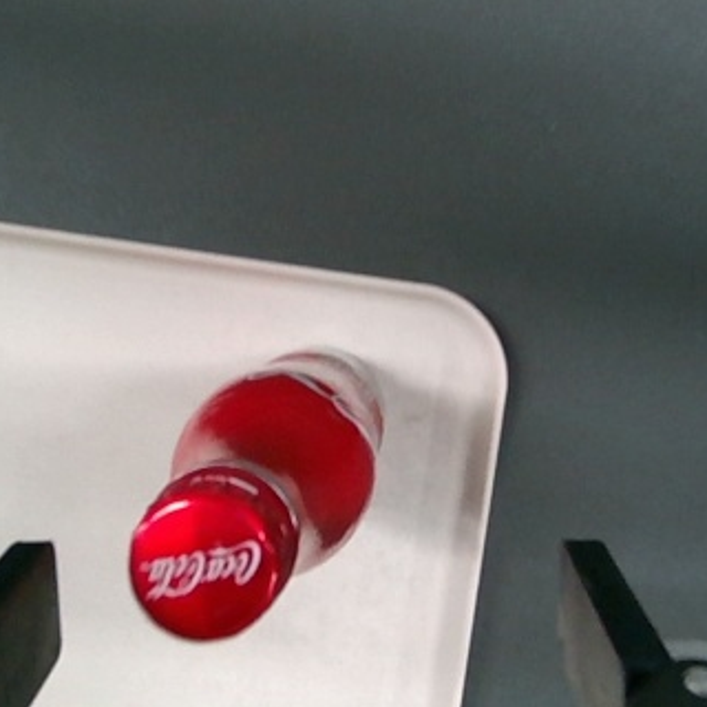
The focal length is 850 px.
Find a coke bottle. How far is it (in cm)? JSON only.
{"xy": [266, 496], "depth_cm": 18.8}
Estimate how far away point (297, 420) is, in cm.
22.5
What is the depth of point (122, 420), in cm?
33.1
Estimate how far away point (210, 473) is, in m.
0.190
